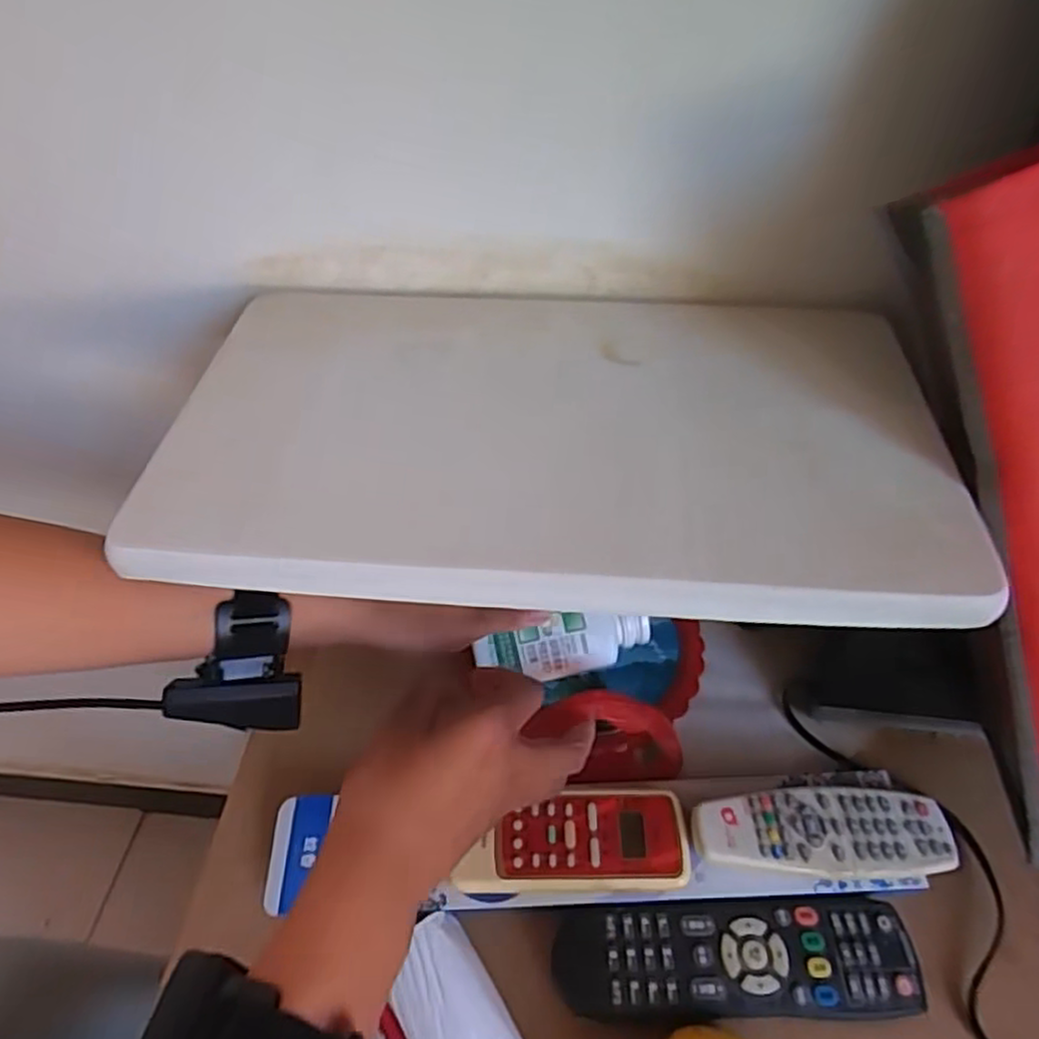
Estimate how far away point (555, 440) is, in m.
0.314
